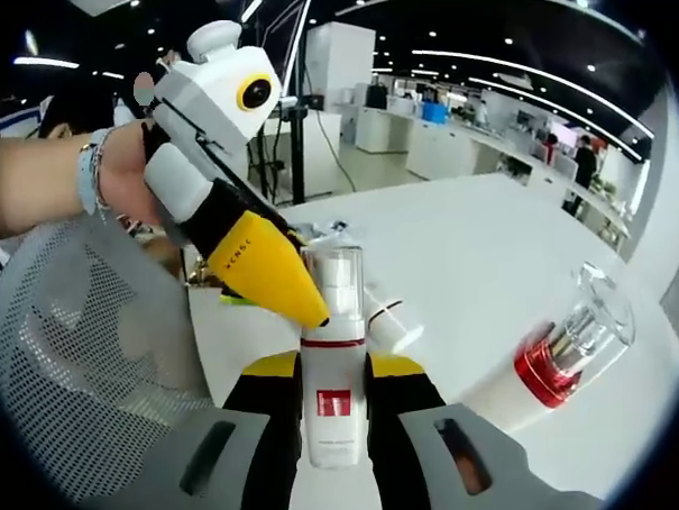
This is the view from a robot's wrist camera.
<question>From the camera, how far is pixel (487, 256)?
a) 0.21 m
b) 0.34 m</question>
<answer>b</answer>
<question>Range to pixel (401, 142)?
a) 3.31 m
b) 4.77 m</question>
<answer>a</answer>
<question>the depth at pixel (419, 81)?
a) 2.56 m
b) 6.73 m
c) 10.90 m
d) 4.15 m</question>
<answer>d</answer>
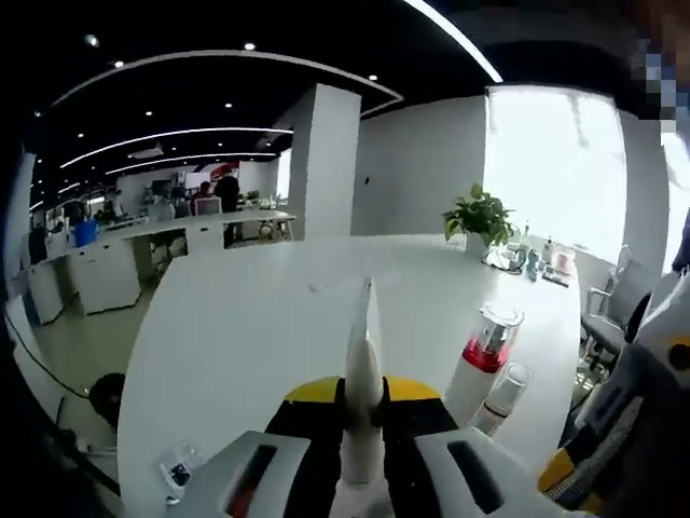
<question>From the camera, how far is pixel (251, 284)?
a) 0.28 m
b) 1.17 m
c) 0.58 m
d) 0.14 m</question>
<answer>c</answer>
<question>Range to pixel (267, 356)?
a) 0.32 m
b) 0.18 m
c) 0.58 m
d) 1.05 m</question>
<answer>a</answer>
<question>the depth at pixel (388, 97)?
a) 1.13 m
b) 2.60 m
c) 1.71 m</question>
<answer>b</answer>
